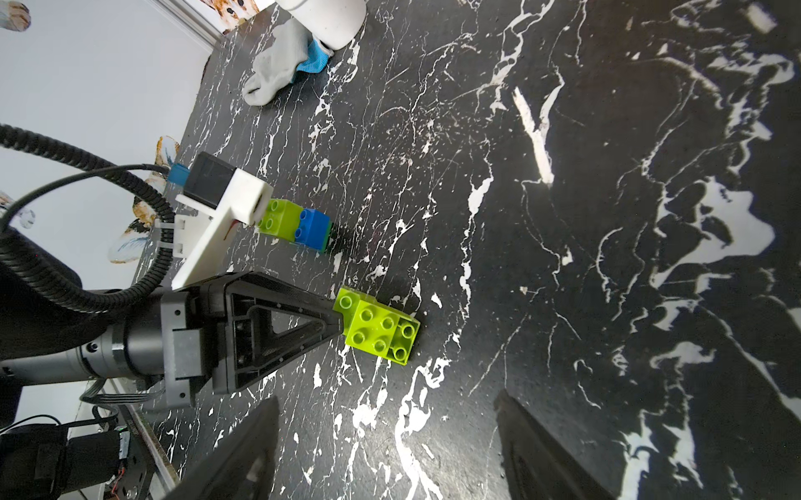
required jaw opening for the blue brick at (313,231): 2.8cm
